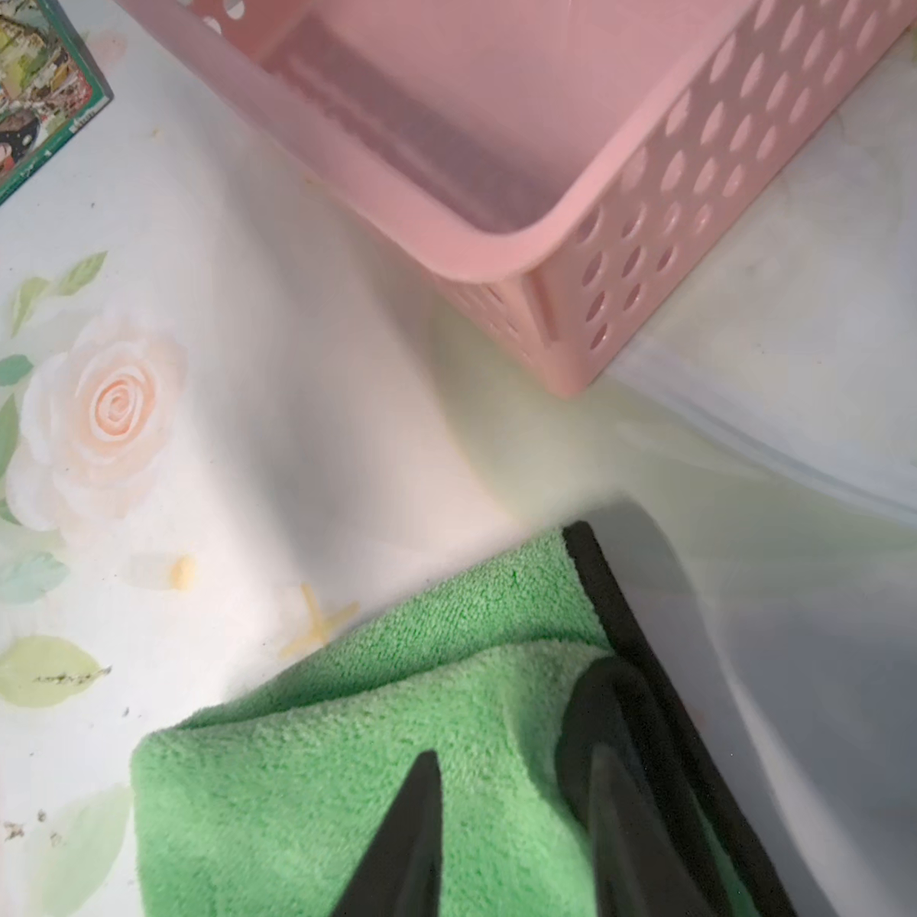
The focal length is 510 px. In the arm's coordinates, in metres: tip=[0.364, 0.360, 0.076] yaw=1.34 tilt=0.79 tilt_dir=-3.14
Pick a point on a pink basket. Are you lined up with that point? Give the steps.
Pink basket: pixel (552, 141)
Spot straight below the gripper: (536, 734)
Gap right in the image ≈ 0.008 m
Gap up in the image ≈ 0.191 m
Image right, in the arm's axes = (cos(yaw), sin(yaw)) = (cos(1.34), sin(1.34)) = (0.229, 0.973)
Image up, in the arm's axes = (-sin(yaw), cos(yaw)) = (-0.973, 0.229)
Move = gap right × image right + gap up × image up = 0.008 × (0.229, 0.973) + 0.191 × (-0.973, 0.229) = (-0.184, 0.052) m
New position = tip + move = (0.364, 0.360) + (-0.184, 0.052) = (0.180, 0.412) m
Length of the move = √((-0.184)² + 0.052²) = 0.191 m
Lined up (within 0.02 m)? 0.191 ≥ 0.02, so no
